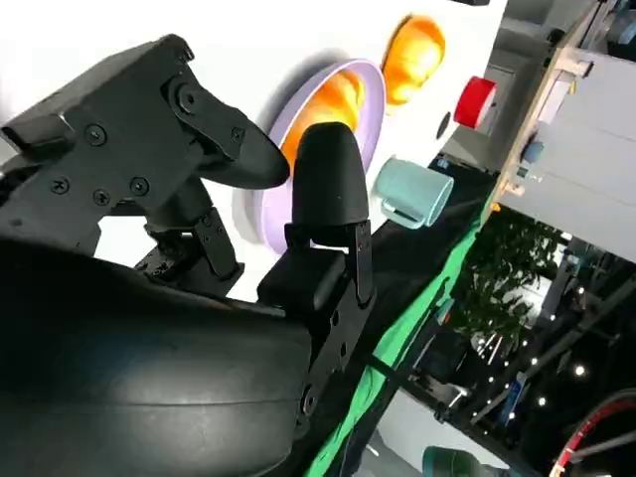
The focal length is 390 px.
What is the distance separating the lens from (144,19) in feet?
0.625

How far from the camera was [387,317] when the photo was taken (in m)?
0.987

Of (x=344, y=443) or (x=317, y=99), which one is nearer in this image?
(x=317, y=99)

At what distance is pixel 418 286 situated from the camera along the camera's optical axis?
40.24 inches

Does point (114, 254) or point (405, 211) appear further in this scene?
point (405, 211)

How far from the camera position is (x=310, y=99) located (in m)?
0.299

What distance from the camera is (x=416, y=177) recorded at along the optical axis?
0.564 metres

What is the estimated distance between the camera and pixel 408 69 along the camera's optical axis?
1.358 feet

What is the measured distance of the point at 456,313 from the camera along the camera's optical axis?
3874mm

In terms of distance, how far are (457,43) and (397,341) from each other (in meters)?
0.711

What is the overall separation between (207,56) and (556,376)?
5784 mm

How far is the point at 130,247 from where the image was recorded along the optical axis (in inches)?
9.45

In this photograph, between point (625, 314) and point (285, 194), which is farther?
point (625, 314)

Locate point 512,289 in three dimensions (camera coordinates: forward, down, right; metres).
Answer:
(3.806, 0.466, 1.905)

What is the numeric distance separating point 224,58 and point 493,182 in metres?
1.067

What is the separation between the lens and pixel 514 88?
1766mm

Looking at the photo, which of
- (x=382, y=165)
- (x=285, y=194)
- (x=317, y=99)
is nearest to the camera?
(x=317, y=99)

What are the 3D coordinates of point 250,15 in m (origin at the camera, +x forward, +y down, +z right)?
(0.243, -0.143, -0.042)

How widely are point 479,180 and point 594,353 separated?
15.542ft

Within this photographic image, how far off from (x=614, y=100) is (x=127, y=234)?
208.4 cm

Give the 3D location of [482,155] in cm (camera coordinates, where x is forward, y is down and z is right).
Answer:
(194.2, -43.5, 82.2)

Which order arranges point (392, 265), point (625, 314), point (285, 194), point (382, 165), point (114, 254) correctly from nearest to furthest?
point (114, 254) < point (285, 194) < point (382, 165) < point (392, 265) < point (625, 314)

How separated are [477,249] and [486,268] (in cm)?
21.4
